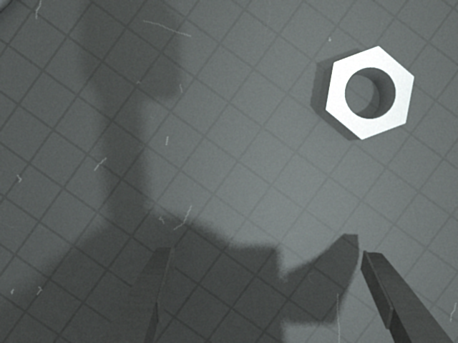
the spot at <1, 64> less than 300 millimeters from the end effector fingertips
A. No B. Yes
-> B. Yes
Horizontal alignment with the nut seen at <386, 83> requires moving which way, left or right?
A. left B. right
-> B. right
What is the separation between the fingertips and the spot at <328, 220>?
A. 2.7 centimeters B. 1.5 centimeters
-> A. 2.7 centimeters
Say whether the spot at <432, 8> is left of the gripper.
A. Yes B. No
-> B. No
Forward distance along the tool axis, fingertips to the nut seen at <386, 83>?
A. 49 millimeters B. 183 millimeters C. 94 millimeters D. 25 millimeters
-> D. 25 millimeters
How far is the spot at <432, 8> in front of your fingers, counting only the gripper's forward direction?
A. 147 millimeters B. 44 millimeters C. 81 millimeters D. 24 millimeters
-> B. 44 millimeters
